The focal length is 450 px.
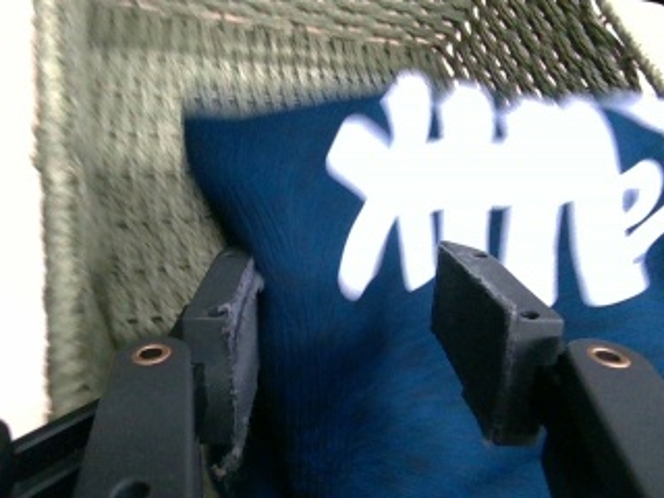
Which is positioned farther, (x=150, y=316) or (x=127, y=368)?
(x=150, y=316)

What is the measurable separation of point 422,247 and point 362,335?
4.1cm

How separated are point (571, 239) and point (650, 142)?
4.4cm

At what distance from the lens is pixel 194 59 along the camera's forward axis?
270mm

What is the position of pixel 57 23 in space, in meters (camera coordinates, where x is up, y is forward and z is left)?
(0.058, 0.112, 0.071)

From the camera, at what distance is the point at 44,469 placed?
0.187 ft

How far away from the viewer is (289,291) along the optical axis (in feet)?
0.340

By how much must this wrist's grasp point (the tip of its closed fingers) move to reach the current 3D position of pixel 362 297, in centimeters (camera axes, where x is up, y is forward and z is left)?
(-0.5, 0.7, -0.4)

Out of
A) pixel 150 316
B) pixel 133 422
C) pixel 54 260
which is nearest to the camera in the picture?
pixel 133 422

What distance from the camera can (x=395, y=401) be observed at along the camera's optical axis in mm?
123

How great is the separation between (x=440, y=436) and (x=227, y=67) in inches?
9.62

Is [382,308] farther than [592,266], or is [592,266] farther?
[592,266]

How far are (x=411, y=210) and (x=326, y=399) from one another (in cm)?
6.6

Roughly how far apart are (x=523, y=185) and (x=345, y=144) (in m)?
0.073

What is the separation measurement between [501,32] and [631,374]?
0.297 m

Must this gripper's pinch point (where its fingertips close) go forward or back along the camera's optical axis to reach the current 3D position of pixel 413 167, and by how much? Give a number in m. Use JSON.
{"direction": "forward", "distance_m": 0.037}

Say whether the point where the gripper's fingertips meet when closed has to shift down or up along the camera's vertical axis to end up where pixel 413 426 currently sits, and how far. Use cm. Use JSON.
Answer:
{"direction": "down", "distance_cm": 4.0}

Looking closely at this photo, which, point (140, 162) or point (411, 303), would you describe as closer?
point (411, 303)

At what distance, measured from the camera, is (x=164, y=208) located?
22.4 centimetres

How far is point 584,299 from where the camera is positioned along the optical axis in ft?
0.568

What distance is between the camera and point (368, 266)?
0.411 feet

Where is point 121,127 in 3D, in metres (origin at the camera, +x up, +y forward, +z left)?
(0.064, 0.233, 0.112)

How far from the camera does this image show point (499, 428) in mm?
77

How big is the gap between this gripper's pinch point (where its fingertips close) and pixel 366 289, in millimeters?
11

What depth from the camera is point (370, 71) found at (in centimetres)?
32.4

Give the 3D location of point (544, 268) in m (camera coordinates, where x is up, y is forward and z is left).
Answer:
(-0.007, 0.170, -0.079)

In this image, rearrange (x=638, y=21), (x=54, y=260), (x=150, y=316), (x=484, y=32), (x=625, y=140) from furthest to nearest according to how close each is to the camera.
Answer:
(x=638, y=21) > (x=484, y=32) > (x=150, y=316) > (x=625, y=140) > (x=54, y=260)
